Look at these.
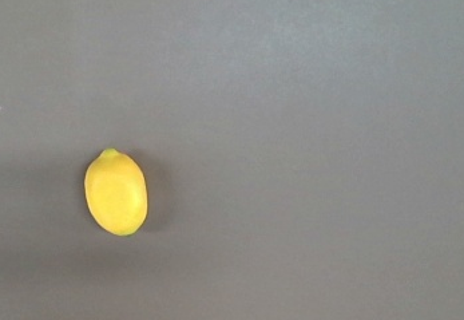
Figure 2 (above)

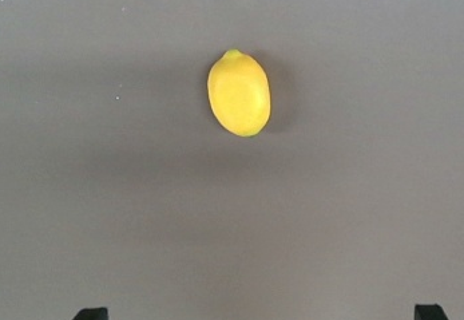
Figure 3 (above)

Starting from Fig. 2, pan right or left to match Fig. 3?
left

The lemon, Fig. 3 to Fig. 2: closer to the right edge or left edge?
left edge

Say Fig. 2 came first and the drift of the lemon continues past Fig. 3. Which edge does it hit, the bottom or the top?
the top

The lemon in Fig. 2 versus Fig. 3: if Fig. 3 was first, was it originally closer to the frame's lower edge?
no

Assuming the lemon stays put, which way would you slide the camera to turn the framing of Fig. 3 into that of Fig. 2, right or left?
right

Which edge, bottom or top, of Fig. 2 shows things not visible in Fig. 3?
top

